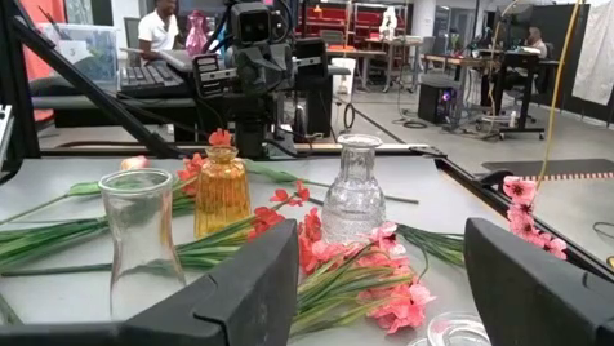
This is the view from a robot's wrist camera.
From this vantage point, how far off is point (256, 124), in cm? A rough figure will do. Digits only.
76

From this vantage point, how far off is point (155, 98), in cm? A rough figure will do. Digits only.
115

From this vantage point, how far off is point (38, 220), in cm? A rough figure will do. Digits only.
57

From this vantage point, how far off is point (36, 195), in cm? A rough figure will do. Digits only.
63

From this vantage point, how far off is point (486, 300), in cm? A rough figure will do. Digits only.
9

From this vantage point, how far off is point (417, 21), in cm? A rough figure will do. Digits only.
508

